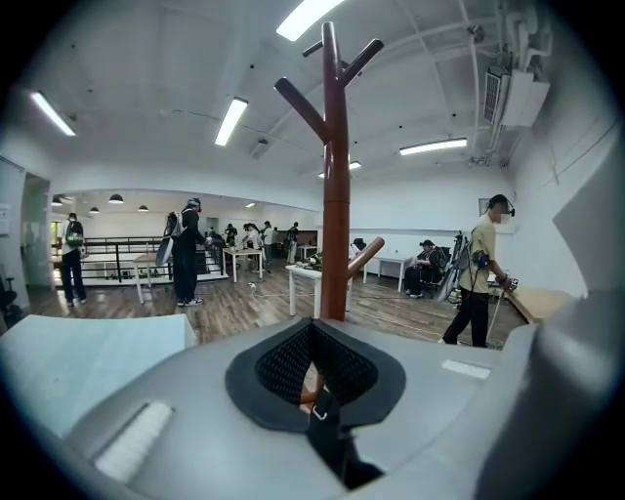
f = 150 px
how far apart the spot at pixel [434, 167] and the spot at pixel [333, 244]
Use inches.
179.7 inches
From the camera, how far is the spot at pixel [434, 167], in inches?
111.9 inches
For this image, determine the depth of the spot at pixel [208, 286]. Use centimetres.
285.4 centimetres
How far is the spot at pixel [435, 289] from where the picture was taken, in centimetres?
280.0 centimetres
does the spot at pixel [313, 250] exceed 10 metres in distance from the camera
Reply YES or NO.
NO
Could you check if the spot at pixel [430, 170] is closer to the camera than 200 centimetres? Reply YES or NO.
NO
